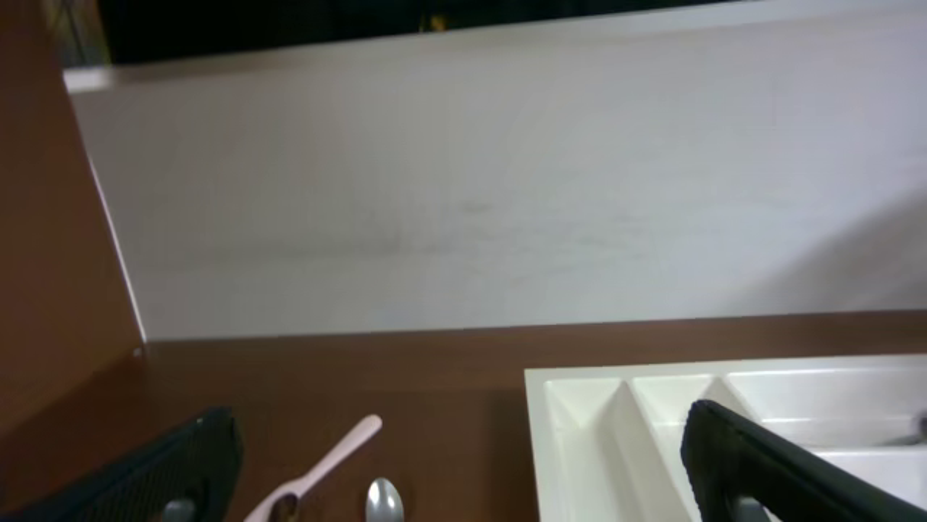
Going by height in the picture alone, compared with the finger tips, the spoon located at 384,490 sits lower.
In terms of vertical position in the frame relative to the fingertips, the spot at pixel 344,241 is further up.
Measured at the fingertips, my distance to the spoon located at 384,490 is 289 millimeters.
